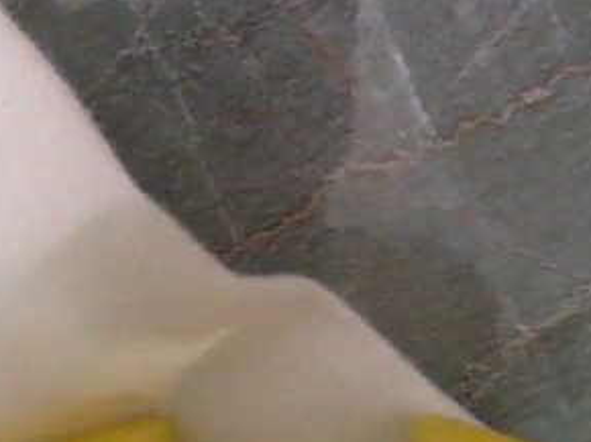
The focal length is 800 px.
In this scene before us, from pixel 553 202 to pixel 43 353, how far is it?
2.35 inches

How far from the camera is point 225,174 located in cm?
9.0

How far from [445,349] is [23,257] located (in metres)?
0.050

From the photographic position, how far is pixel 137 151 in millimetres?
89

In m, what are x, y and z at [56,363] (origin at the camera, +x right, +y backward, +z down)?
(-0.025, -0.085, 0.015)

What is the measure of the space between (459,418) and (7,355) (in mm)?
53

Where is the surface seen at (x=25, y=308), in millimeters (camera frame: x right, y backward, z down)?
(-28, -83, 9)

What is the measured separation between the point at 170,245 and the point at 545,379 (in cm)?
4.9

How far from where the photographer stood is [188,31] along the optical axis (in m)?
0.087

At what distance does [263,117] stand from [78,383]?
0.035 m

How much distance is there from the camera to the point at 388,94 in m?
0.090

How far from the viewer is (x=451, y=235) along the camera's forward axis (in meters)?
0.094

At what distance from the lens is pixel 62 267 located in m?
0.083

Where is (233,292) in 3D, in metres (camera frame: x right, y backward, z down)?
(-0.007, -0.090, 0.008)

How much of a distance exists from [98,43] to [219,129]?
1.6cm

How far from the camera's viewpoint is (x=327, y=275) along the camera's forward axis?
9.4 cm

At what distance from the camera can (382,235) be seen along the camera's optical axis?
0.093 metres

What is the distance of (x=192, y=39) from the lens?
8.7 cm
